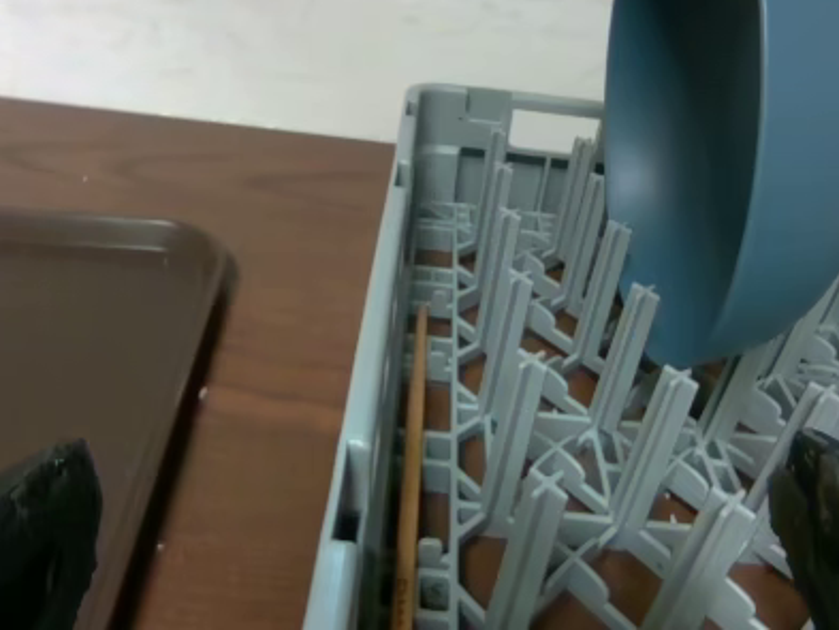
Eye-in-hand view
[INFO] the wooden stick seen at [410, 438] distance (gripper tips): 8.2 inches
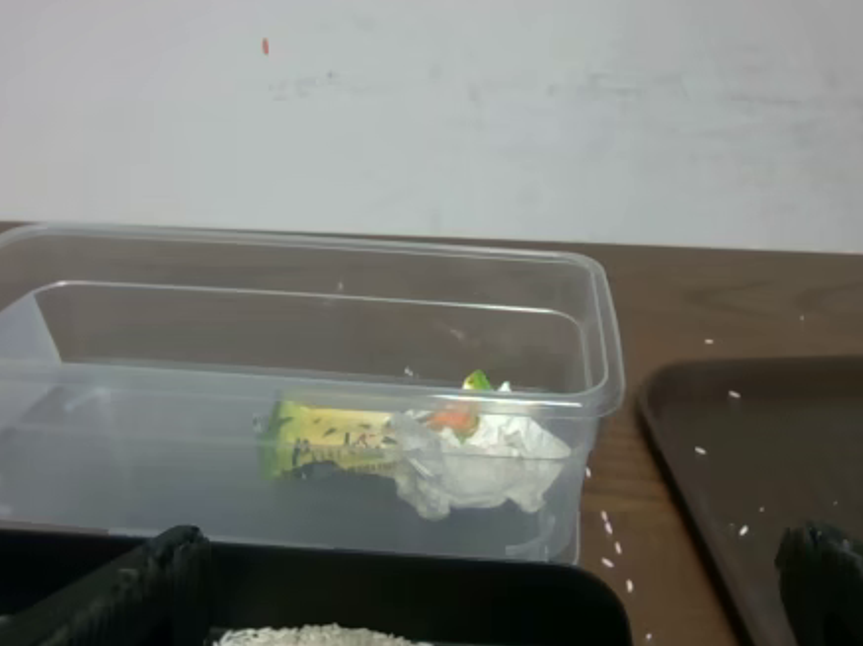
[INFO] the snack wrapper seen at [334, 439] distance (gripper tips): 6.6 inches
